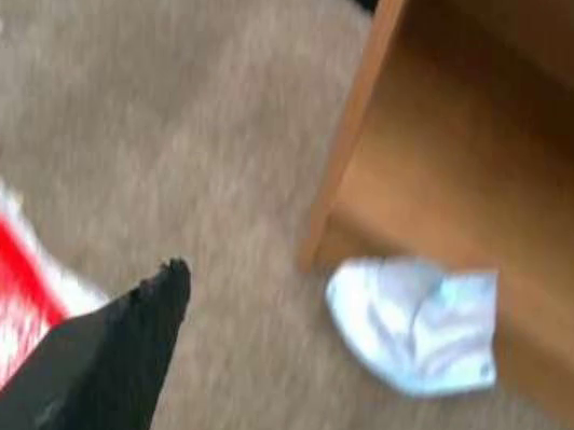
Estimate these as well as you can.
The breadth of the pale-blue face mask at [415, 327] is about 4.7 in.
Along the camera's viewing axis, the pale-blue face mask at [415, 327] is 16.1 in out.
